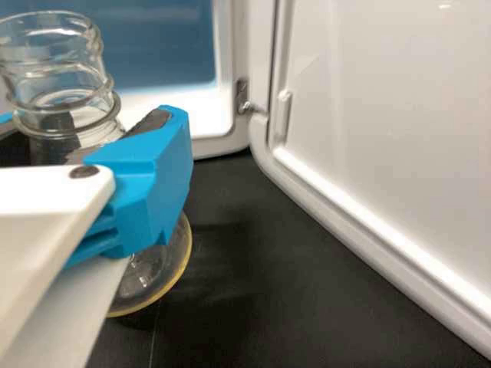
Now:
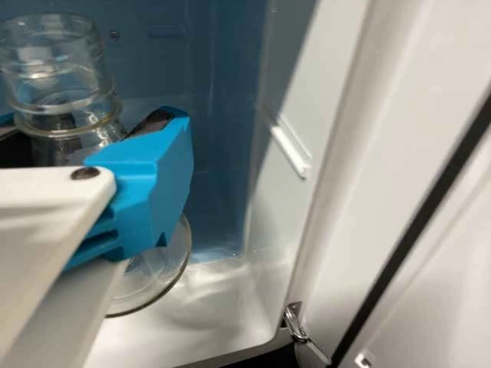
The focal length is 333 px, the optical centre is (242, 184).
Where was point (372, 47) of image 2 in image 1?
out of view
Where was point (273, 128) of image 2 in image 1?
out of view
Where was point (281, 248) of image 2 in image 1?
[227, 15]
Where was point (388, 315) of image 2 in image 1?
[291, 19]
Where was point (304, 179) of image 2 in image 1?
out of view
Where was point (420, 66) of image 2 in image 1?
out of view
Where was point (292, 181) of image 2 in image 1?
out of view
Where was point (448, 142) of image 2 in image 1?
out of view
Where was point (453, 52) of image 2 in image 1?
out of view
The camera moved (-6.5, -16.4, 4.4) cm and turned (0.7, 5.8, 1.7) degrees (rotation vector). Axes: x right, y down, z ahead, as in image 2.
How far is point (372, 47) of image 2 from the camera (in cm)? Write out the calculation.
Match in image 1: out of view, so can't triangulate
Depth ≈ 11.3 cm
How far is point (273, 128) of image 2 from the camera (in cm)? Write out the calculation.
Match in image 1: out of view, so can't triangulate
Depth ≈ 18.8 cm
